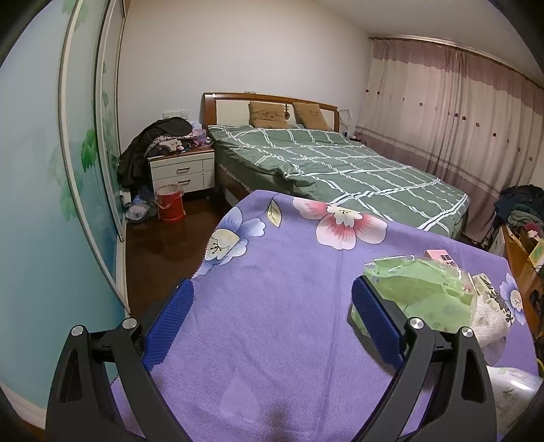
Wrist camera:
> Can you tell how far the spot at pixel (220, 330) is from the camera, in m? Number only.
0.172
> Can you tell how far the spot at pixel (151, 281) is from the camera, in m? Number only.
1.088
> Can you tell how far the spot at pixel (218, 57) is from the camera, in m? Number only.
1.586
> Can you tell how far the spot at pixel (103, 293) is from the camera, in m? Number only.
0.615
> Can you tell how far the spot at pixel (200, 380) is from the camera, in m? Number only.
0.127
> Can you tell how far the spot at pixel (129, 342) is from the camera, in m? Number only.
0.054
